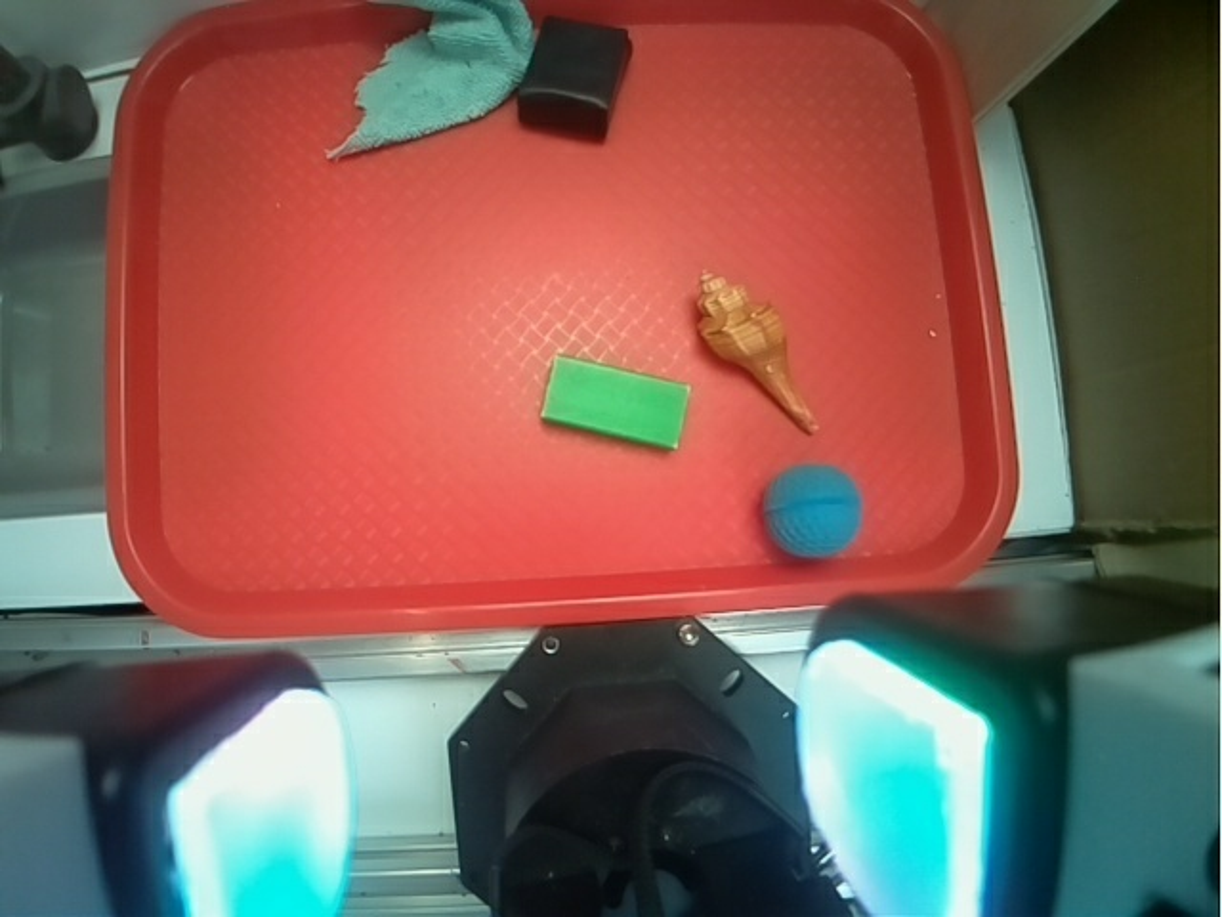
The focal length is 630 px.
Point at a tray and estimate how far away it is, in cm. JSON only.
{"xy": [346, 478], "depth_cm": 28.0}
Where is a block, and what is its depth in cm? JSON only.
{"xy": [575, 77], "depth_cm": 27.2}
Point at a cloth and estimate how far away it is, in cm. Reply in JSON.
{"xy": [442, 77], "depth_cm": 28.9}
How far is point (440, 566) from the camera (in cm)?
27.9
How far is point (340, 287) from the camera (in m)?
0.28
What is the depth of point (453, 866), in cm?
27.2
